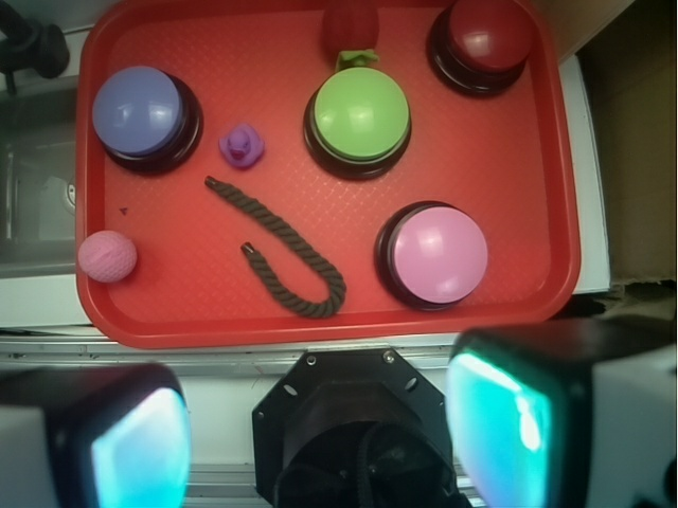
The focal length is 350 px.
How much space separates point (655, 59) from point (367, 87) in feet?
0.742

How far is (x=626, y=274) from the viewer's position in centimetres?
28.3

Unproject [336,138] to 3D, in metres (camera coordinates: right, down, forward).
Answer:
(0.010, -0.089, 0.255)

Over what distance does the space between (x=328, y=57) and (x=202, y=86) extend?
110mm

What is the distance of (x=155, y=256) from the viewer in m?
0.282

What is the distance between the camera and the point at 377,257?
278 millimetres

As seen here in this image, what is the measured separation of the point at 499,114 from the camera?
29.4 centimetres

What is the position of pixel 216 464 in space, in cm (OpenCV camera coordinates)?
(-8.7, 16.9, 27.9)

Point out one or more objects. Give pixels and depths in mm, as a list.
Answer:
- purple button (139, 109): 252 mm

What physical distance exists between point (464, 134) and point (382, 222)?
0.104 meters

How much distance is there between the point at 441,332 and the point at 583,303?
13.5 centimetres

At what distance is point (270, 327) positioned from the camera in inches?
10.79

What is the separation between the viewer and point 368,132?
252 mm

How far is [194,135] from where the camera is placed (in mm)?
277

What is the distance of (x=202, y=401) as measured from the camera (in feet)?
0.922
